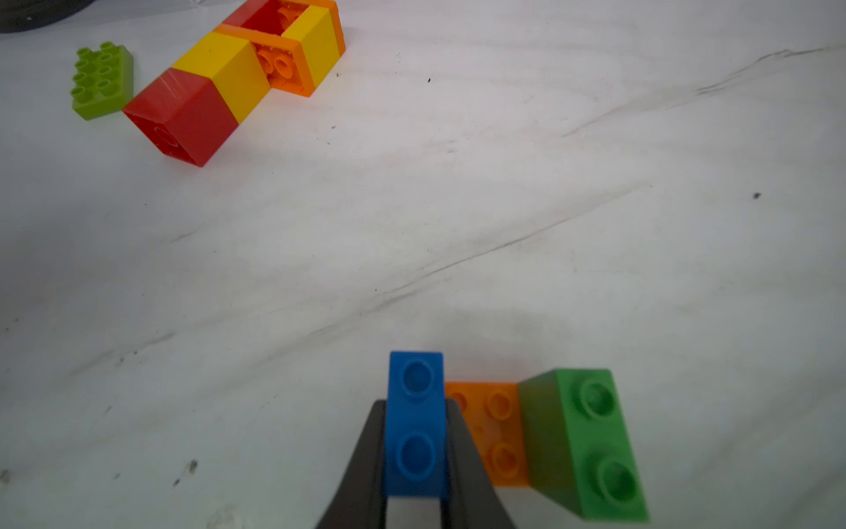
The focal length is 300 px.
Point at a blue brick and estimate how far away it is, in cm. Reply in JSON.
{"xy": [415, 414], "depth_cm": 7.6}
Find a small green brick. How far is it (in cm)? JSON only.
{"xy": [101, 92], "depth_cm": 20.4}
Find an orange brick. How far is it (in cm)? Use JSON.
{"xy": [489, 401], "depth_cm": 10.2}
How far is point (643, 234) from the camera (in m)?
0.155
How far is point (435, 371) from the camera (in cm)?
8.1
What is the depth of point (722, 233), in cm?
15.4
